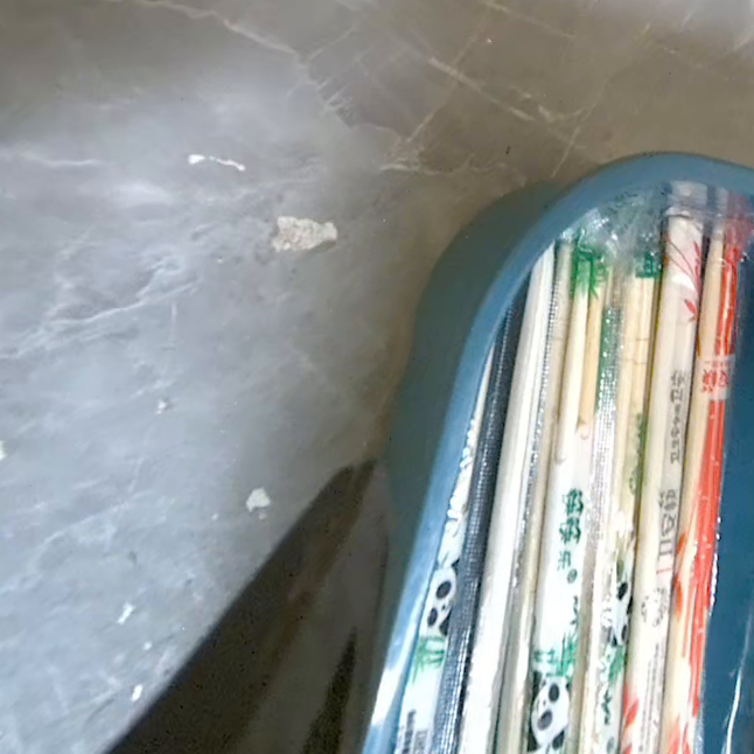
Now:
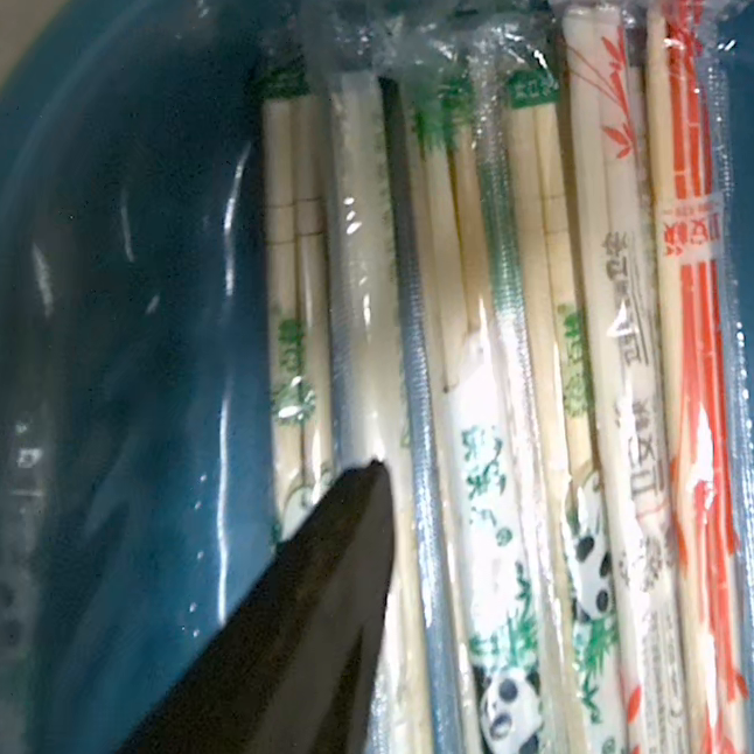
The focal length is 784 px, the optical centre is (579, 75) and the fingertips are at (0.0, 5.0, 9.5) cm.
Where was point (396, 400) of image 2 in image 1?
[525, 465]
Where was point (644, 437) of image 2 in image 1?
[671, 515]
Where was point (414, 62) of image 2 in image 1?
[582, 235]
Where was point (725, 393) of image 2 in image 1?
[715, 494]
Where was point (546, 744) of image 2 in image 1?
[567, 739]
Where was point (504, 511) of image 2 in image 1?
[576, 557]
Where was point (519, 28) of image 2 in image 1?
[646, 225]
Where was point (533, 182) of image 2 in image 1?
[634, 328]
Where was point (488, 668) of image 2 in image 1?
[543, 674]
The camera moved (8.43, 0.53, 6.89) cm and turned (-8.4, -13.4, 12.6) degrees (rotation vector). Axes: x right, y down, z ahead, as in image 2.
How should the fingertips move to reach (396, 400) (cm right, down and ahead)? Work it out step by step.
Same point in image 1: (525, 465)
Lens distortion: small
Without the rotation = (525, 465) rotated by (8.4, 13.4, -12.6) degrees = (778, 320)
Parallax in x = 778 - 396 = 382 px
Pixels from centre = 778 - 579 = 199 px
Depth = (focal length × move right - pixels from centre × move ahead) / parallax = (784 × 8.43 - 199 × 6.89) / 382 = (6609.12 - 1371.11) / 382 = 5238.01 / 382 = 13.7 cm
Right of the camera ≈ -3.2 cm
Down from the camera ≈ 5.3 cm
Offset = (right, down, depth) - fingertips = (-3.2, 5.3, 13.7) - (0.0, 5.0, 9.5) = (-3.2, 0.3, 4.2) cm
Is that point where the fingertips would close? no
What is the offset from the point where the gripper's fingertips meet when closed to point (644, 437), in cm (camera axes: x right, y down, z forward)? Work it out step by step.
Same point in image 1: (671, 515)
Lens distortion: small
Without the rotation = (671, 515) rotated by (8.4, 13.4, -12.6) degrees = (936, 349)
Parallax in x = 936 - 644 = 292 px
Pixels from centre = 936 - 579 = 357 px
Depth = (focal length × move right - pixels from centre × move ahead) / parallax = (784 × 8.43 - 357 × 6.89) / 292 = (6609.12 - 2459.73) / 292 = 4149.39 / 292 = 14.2 cm
Right of the camera ≈ 1.2 cm
Down from the camera ≈ 6.1 cm
Offset = (right, down, depth) - fingertips = (1.2, 6.1, 14.2) - (0.0, 5.0, 9.5) = (1.2, 1.1, 4.7) cm
Is that point where the fingertips would close? no
